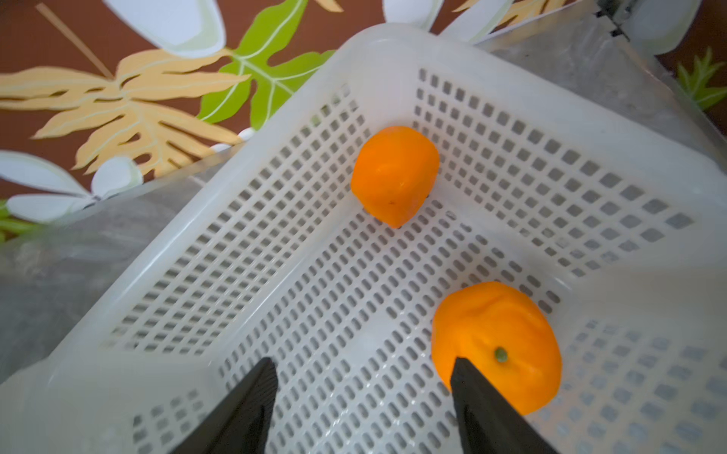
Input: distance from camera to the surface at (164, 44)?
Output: 24 cm
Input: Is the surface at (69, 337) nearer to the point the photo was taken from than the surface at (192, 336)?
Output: yes
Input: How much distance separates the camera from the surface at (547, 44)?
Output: 27 cm
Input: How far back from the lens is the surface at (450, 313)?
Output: 17 cm
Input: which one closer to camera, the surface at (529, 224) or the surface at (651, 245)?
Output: the surface at (651, 245)
